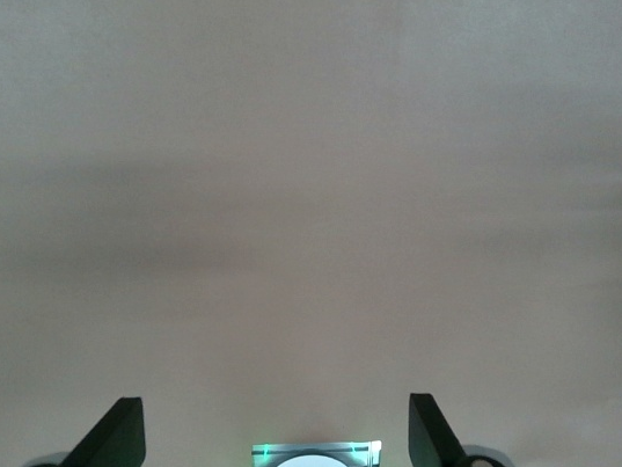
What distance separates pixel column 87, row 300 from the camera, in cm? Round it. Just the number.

58

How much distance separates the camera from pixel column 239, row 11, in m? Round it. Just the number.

0.48

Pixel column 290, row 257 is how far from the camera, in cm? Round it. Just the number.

57

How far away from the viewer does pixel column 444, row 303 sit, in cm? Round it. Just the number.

60

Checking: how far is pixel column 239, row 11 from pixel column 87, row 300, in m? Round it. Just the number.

0.40

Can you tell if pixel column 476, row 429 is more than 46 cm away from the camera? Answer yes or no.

Yes

